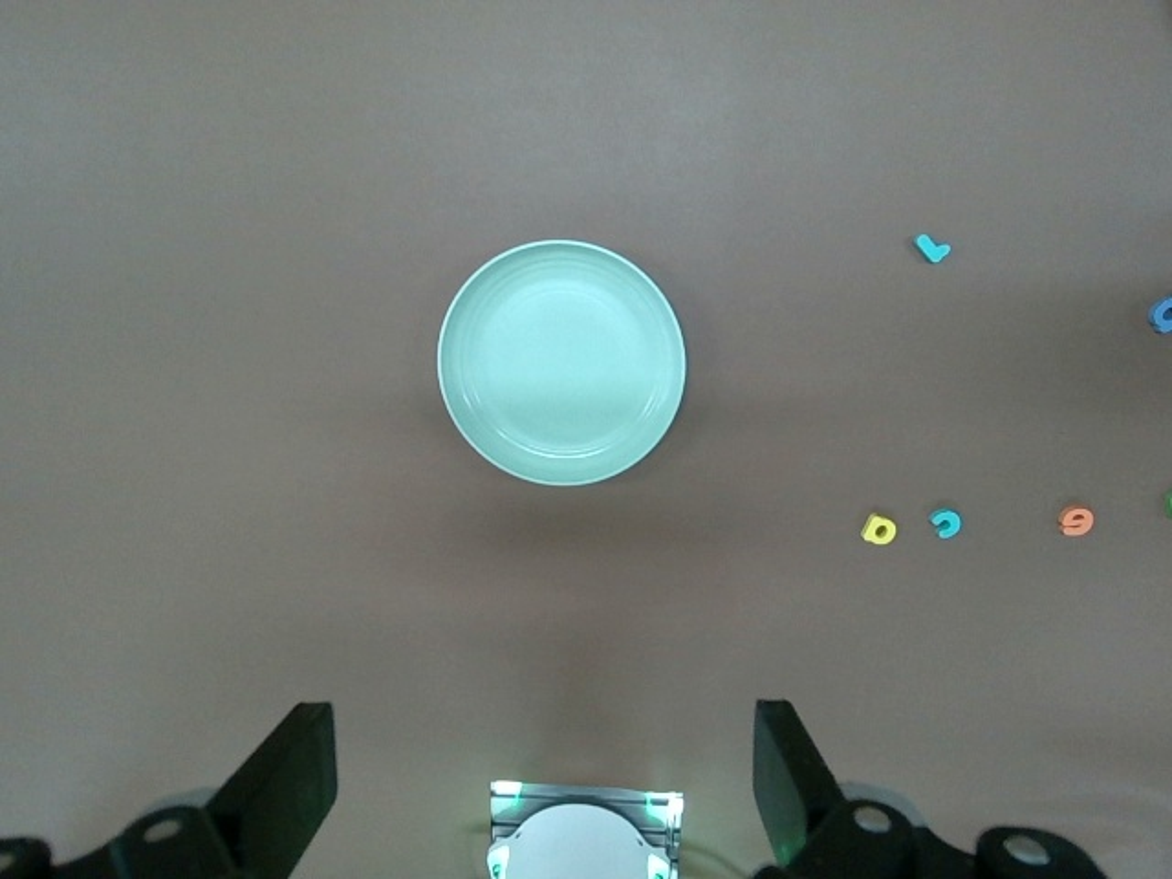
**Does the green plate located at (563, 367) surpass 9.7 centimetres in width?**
Yes

